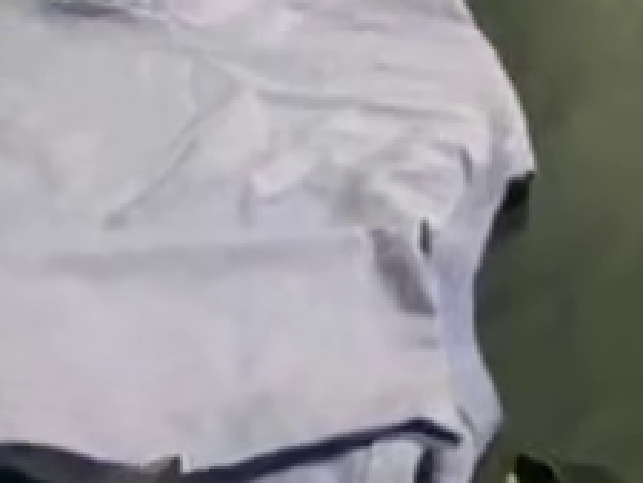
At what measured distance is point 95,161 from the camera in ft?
1.25

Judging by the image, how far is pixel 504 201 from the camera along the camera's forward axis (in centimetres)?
35.7

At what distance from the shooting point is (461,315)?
0.28 meters

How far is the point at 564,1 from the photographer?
0.50 meters

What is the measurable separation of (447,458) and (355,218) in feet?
0.33

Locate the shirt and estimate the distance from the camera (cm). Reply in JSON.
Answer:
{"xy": [15, 172], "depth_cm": 37.6}

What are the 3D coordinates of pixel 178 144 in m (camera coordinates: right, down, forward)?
(-0.059, -0.040, 0.391)

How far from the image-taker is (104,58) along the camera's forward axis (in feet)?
1.51

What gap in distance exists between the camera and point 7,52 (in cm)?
47.1

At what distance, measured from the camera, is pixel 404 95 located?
412 millimetres

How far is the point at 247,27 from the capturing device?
0.48m

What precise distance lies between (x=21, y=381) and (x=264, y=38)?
0.26 metres

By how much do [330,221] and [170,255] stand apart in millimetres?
57

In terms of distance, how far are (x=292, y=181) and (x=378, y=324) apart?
90mm

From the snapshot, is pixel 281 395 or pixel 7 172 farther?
pixel 7 172

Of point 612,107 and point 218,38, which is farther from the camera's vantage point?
point 218,38

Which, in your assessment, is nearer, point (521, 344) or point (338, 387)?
point (338, 387)

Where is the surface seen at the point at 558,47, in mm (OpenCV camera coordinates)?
(115, -94, 458)
